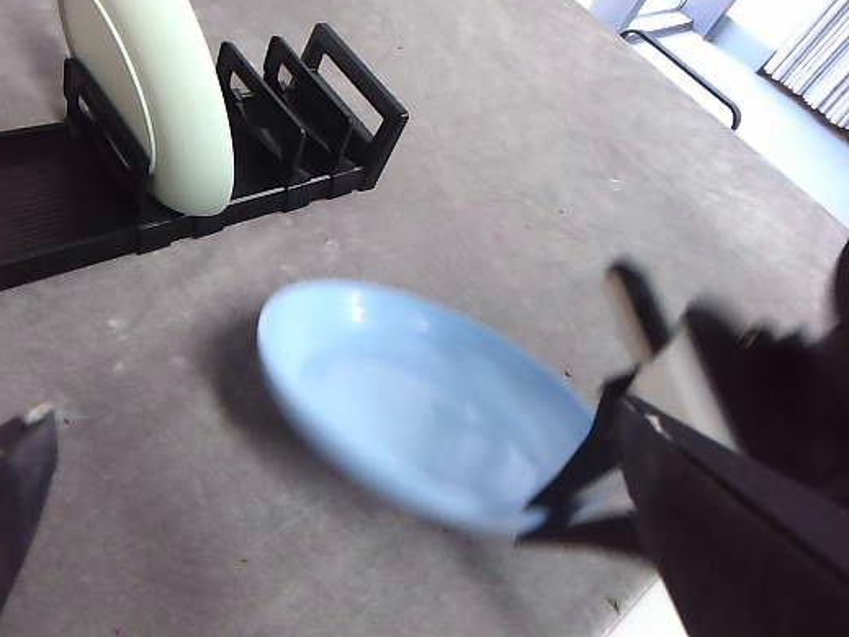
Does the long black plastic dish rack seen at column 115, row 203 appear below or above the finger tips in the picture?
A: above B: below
A
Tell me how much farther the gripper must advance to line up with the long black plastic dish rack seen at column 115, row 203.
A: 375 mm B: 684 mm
A
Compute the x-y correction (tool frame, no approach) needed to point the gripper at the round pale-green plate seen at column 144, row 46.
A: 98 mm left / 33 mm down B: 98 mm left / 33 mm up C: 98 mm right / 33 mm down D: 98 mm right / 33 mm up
B
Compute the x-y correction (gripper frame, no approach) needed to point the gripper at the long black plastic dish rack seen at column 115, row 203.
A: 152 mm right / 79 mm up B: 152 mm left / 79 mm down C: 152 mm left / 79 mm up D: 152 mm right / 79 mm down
B
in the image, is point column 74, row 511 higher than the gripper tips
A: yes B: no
B
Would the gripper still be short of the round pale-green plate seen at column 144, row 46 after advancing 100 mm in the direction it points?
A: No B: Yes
B
